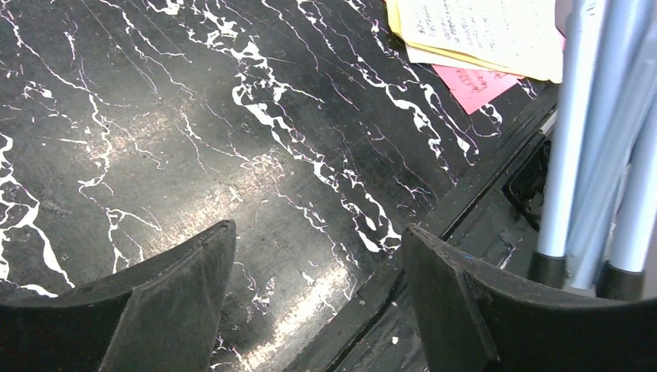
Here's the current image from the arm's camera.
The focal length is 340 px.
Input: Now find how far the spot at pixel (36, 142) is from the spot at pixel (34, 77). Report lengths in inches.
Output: Close to 2.2 in.
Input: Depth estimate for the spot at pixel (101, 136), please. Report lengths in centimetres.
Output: That's 26.2 cm.
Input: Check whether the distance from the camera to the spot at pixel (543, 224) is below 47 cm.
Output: Yep
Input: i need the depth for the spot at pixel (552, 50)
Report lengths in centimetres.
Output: 51.2 cm from the camera.
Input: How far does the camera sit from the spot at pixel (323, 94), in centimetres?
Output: The depth is 34.6 cm.
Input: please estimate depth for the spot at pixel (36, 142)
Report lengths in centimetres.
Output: Around 24.5 cm.
